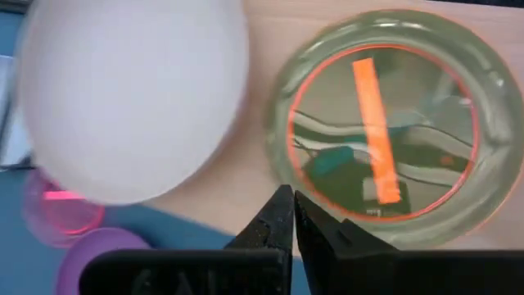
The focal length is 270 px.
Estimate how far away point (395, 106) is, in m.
0.17
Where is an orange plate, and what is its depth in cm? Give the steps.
Location: (381, 135)
Opposite edges: (362, 60), (390, 202)
Apparent span = sqrt((390 - 362)^2 + (202 - 60)^2) = 145 px
Real span: about 9.7 cm
Distance from the camera = focal length * real span / apparent span = 270 * 9.7 / 145 = 18.1 cm
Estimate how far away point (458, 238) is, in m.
0.16
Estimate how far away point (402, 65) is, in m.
0.17
